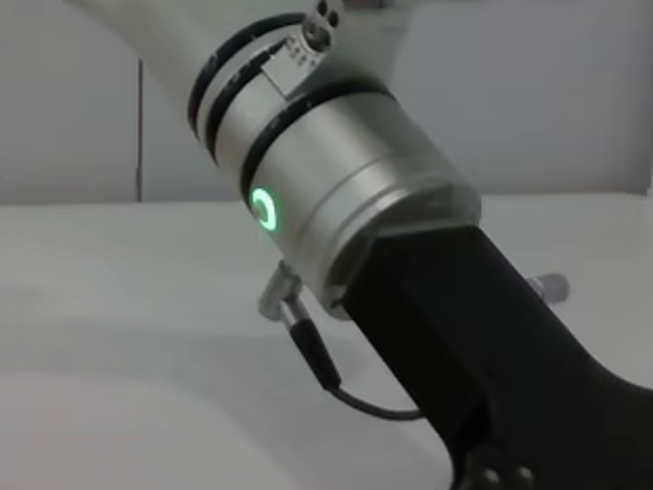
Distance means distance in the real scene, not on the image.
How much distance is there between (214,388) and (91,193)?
0.315 metres

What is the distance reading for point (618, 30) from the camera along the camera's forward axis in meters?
0.916

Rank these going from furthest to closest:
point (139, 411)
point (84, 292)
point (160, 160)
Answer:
point (160, 160)
point (84, 292)
point (139, 411)

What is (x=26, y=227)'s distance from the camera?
79.4cm

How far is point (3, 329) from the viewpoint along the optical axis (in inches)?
25.03

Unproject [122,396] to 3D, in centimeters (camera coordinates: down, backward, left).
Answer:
(6.8, -56.7, 9.1)

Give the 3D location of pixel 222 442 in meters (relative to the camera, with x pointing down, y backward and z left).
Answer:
(0.082, -0.528, 0.043)

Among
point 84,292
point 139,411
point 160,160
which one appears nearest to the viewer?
point 139,411

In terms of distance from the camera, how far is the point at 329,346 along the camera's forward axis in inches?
25.10

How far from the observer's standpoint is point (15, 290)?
69.1 cm

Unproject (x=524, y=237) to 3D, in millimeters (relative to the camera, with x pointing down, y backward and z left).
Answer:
(-5, -839, -130)

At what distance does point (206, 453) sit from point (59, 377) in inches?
3.98

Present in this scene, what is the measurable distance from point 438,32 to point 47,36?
0.268 meters

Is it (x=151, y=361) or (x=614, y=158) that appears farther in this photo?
(x=614, y=158)

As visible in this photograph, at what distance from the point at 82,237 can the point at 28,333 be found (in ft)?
0.501

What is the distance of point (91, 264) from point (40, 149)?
0.140 m

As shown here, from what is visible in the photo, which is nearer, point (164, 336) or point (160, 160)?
point (164, 336)

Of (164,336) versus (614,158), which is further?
(614,158)

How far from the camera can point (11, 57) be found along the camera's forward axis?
0.814 meters

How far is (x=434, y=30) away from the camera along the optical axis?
88.0 centimetres

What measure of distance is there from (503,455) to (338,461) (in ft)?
0.678

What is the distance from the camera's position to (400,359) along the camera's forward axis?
1.185ft

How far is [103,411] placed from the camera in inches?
21.72
